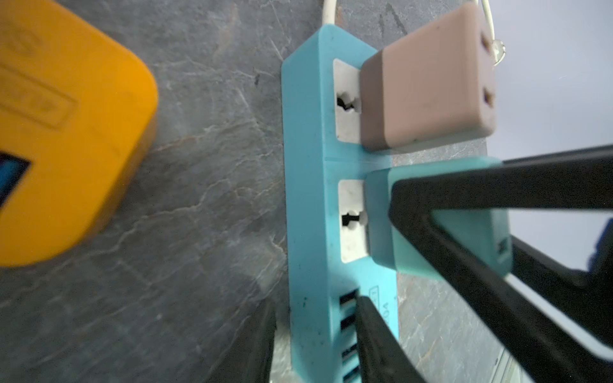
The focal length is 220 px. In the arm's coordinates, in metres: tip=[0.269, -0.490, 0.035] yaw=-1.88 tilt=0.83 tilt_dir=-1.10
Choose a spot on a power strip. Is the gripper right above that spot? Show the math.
Power strip: at (329, 162)
Going straight down, the gripper lands at: (308, 312)
Error right in the image: about 0.002 m
Error up in the image: about 0.060 m
Image right, in the arm's axes = (cos(yaw), sin(yaw)) = (cos(-1.88), sin(-1.88)) = (-0.304, -0.953)
Image up, in the arm's axes = (-sin(yaw), cos(yaw)) = (0.953, -0.304)
Move = error right * image right + error up * image up = 0.002 * (-0.304, -0.953) + 0.060 * (0.953, -0.304) = (0.057, -0.020) m
Goal = tip + move = (0.269, -0.490) + (0.057, -0.020) = (0.326, -0.510) m
Length of the move = sqrt(0.057^2 + (-0.020)^2) = 0.060 m
Lined up (within 0.02 m)? 0.060 >= 0.02, so no
